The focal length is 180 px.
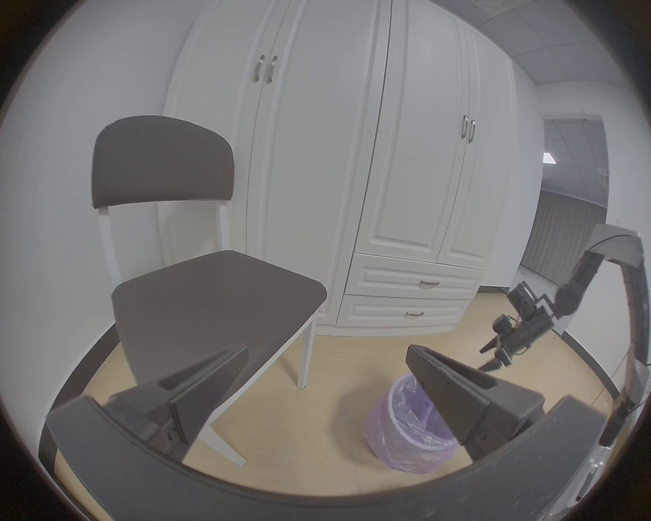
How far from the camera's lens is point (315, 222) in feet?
1.99

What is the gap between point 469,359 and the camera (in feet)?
2.36

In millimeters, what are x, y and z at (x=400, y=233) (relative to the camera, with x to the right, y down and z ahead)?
(295, -107, 650)

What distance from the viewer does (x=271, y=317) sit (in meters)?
0.28

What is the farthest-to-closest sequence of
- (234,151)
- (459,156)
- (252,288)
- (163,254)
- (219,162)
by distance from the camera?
(163,254), (459,156), (234,151), (219,162), (252,288)

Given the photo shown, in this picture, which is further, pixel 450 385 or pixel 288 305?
pixel 288 305

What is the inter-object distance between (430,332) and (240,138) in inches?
51.27

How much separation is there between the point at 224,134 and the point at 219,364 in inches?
26.46

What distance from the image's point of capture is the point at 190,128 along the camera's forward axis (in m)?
0.31

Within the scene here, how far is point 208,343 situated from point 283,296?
16.5 cm

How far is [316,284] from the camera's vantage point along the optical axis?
41.4 centimetres

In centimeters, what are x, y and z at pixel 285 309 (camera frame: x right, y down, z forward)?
(-7.0, 8.6, 30.5)

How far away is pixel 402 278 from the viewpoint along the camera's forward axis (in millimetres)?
722

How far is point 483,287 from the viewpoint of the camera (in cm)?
154.2

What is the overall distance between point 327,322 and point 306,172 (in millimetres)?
628

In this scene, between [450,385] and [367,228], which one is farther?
[367,228]

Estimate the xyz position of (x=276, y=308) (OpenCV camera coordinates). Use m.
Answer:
(-0.086, 0.084, 0.302)

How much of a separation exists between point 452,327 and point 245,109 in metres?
1.49

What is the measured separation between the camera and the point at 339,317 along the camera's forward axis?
781mm

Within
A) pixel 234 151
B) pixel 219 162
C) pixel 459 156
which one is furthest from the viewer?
pixel 459 156

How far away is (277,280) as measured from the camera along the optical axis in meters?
0.39

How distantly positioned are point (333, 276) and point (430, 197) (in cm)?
49.9

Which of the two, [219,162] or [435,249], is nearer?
[219,162]
